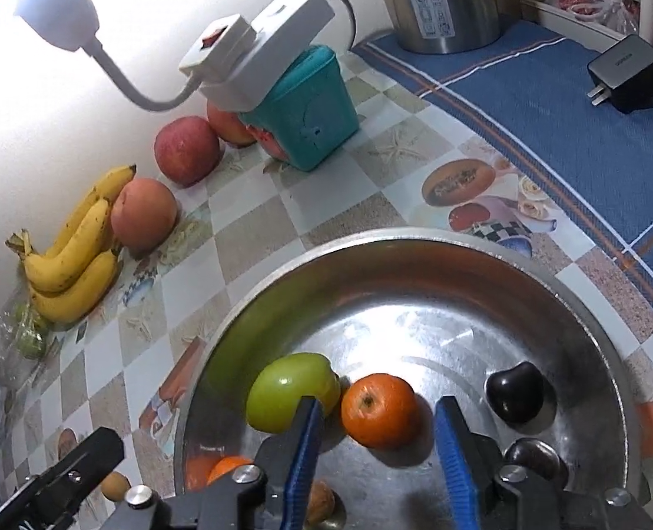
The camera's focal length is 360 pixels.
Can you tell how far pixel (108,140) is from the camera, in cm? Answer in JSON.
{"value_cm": 39}
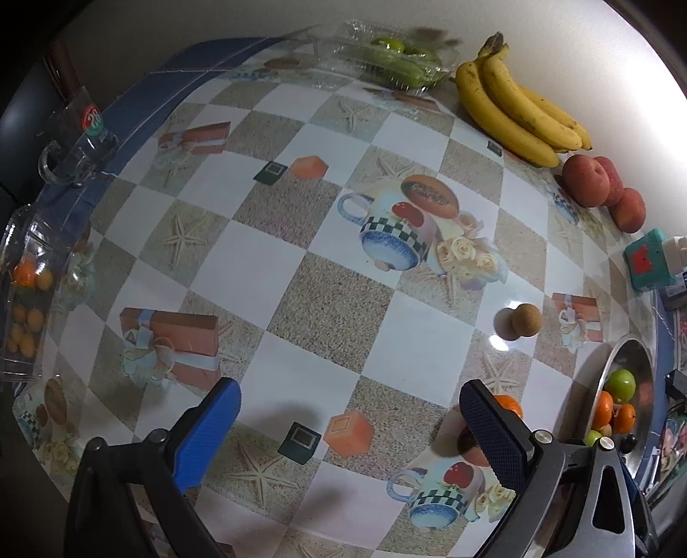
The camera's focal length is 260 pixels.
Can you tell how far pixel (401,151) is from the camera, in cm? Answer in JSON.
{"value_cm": 21}
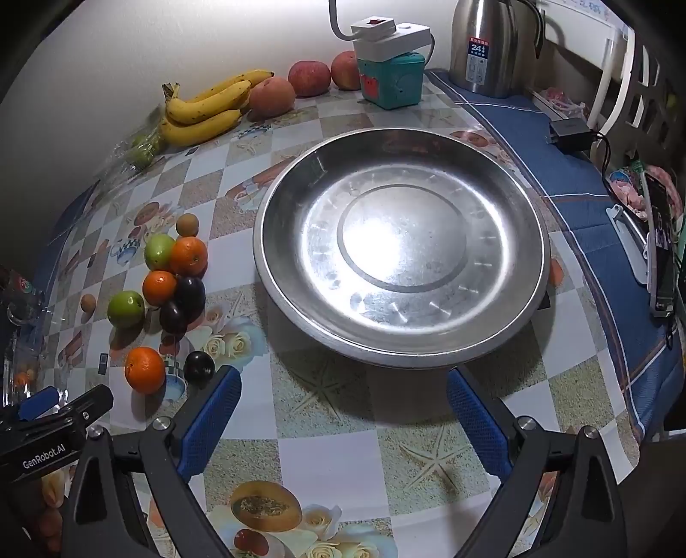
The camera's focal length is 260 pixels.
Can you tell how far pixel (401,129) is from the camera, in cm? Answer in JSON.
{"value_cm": 23}
